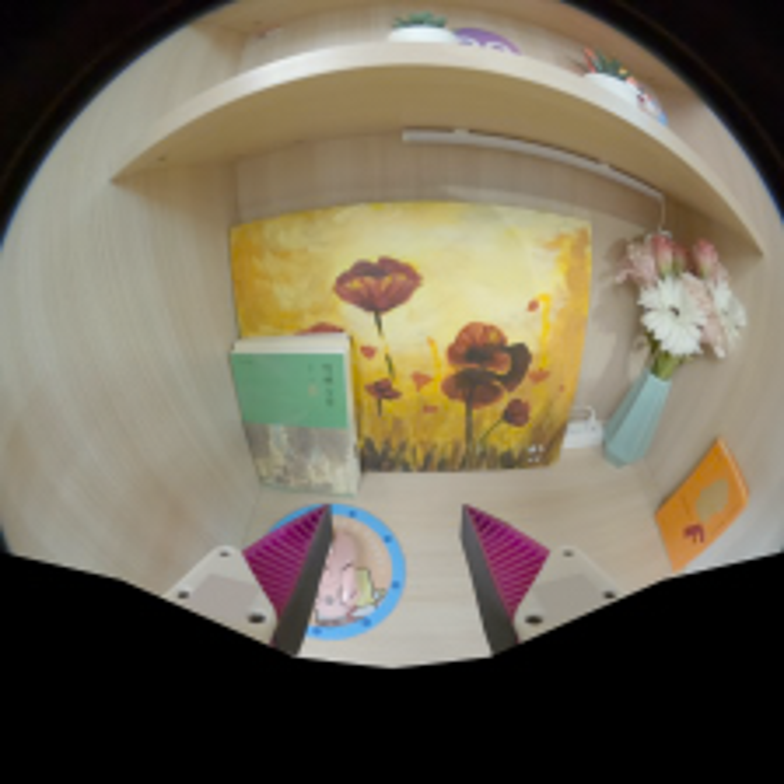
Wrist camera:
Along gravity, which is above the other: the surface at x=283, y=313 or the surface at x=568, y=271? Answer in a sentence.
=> It's the surface at x=568, y=271.
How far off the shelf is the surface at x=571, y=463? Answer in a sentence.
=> It's 0 mm up.
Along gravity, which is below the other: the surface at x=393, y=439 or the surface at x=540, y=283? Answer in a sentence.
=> The surface at x=393, y=439 is lower.
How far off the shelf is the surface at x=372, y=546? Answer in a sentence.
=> It's 0 mm up.
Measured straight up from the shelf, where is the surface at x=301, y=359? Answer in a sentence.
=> Its height is 220 mm.
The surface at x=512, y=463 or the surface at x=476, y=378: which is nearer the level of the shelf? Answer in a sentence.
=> The surface at x=512, y=463 is lower.
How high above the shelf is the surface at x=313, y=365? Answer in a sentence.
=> Its height is 212 mm.
